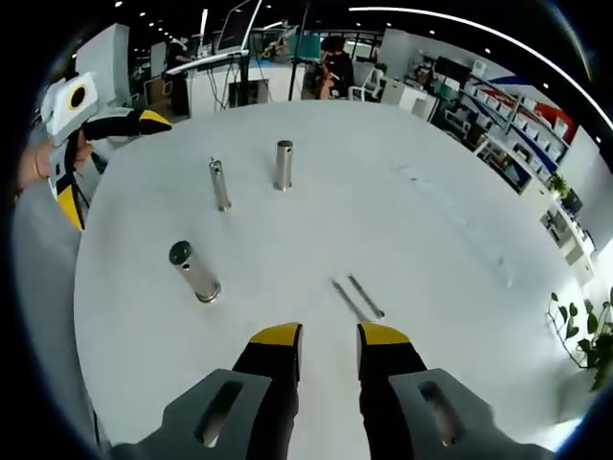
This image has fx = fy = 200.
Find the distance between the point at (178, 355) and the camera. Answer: Around 4.6 inches.
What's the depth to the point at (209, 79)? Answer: Around 46.9 inches.
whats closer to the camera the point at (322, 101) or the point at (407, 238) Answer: The point at (407, 238).
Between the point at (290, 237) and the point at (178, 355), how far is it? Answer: Around 6.5 inches.
